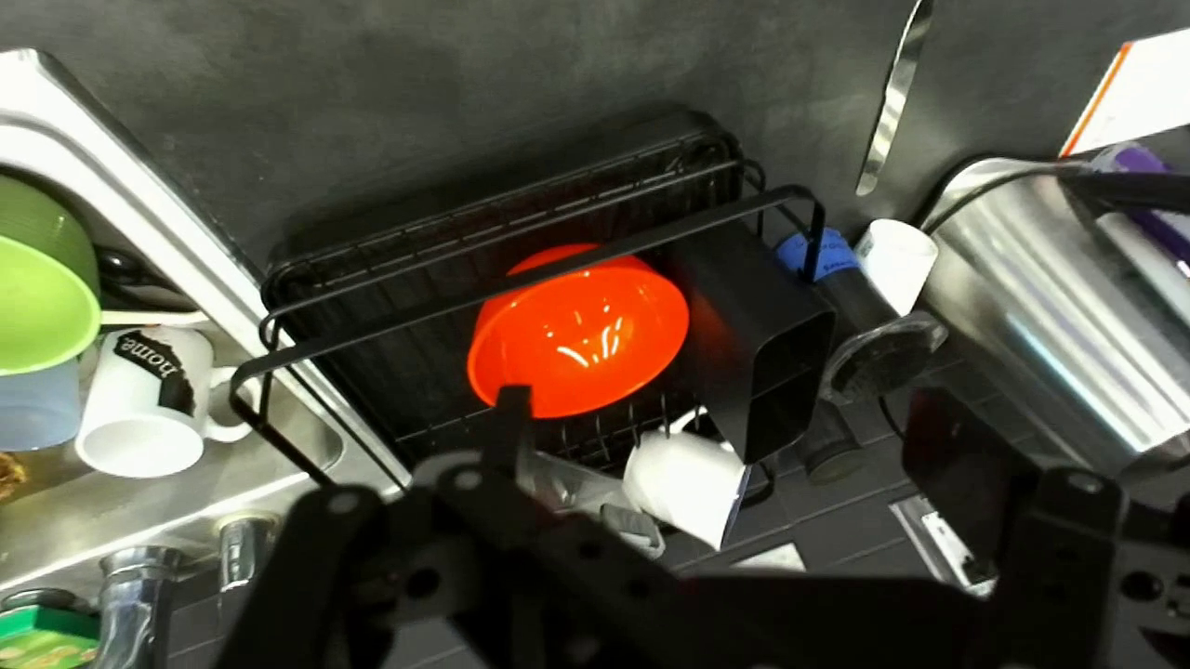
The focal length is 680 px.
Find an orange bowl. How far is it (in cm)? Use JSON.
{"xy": [581, 338], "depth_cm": 46.2}
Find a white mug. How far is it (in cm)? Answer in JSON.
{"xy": [688, 484], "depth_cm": 58.0}
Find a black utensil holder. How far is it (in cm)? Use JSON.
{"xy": [744, 326], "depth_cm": 36.4}
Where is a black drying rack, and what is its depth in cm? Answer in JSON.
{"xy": [372, 372], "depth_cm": 47.1}
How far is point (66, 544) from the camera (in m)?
0.607
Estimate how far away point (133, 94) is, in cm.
32.3
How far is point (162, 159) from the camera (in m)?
0.351
